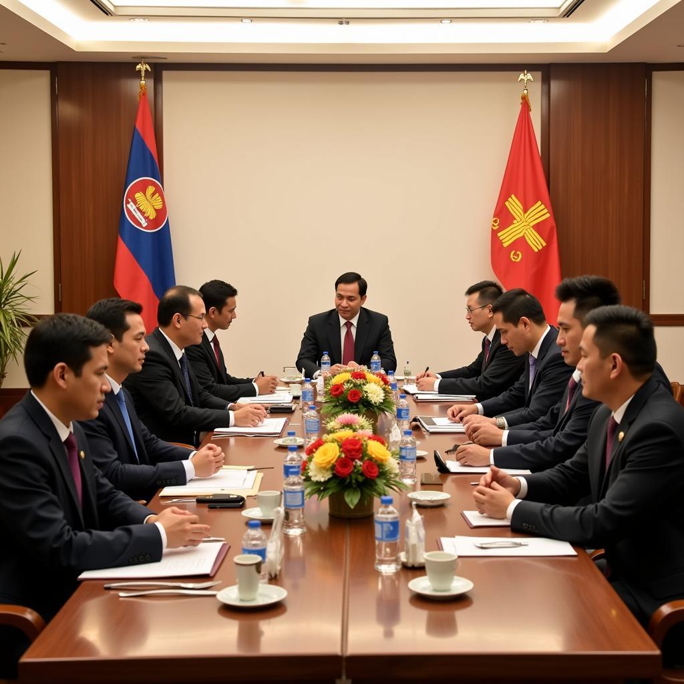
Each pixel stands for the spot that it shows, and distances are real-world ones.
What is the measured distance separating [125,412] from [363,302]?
11.4 ft

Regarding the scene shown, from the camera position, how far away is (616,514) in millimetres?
2514

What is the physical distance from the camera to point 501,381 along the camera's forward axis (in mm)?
5910

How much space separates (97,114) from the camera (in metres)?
7.60

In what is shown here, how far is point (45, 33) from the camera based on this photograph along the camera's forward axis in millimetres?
6594

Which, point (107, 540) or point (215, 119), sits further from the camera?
point (215, 119)

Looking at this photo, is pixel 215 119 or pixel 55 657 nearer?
pixel 55 657

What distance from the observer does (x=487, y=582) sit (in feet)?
7.24

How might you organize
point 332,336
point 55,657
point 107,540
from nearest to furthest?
point 55,657
point 107,540
point 332,336

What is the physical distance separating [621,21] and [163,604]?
255 inches

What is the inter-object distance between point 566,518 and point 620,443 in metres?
0.33

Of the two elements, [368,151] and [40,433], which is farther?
[368,151]

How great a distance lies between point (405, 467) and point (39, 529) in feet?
4.73

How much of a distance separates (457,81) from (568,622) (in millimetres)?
6440

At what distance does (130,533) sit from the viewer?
238 cm

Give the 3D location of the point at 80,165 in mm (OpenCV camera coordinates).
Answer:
(-2295, -1545, 7617)

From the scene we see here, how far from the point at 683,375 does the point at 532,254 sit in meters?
1.78

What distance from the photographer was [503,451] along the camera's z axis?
3605 millimetres

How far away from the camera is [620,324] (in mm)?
2727

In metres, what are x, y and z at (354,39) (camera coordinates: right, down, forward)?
(0.10, -2.55, 7.34)

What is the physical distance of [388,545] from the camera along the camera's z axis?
7.55 feet

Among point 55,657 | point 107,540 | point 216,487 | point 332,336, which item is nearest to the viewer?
point 55,657

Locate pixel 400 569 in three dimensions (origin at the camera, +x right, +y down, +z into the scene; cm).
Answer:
(15, 60, 230)
